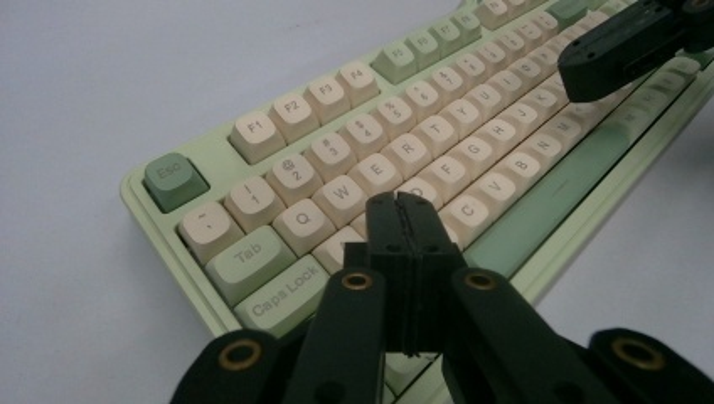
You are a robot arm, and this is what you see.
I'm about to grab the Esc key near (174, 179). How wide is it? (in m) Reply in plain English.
Width-wise, the Esc key near (174, 179) comes in at 0.020 meters.
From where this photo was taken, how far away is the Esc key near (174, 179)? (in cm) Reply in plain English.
Seen from the camera, the Esc key near (174, 179) lies at a depth of 13.6 centimeters.
